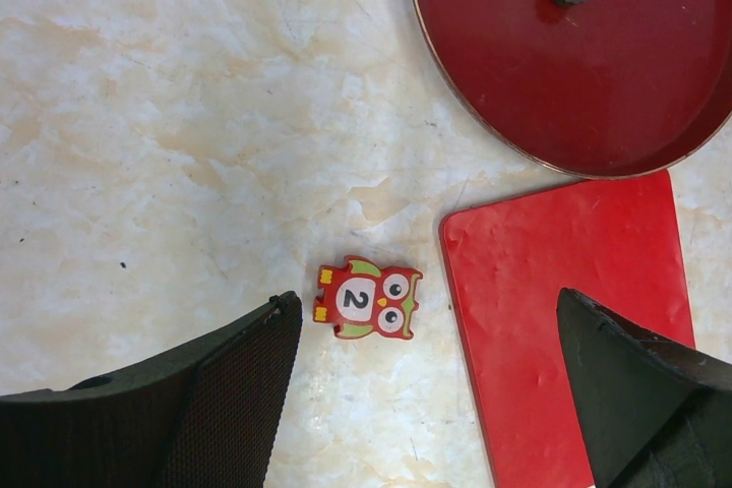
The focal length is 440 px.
Q: If I push the red board located at x=585, y=236 from its left side, will it move toward the centre or away from the centre of the photo?
A: away from the centre
Q: Which direction, left or right, would the small red owl tile located at x=366, y=304 travel in this view if relocated farther from the gripper on the same side?
A: left
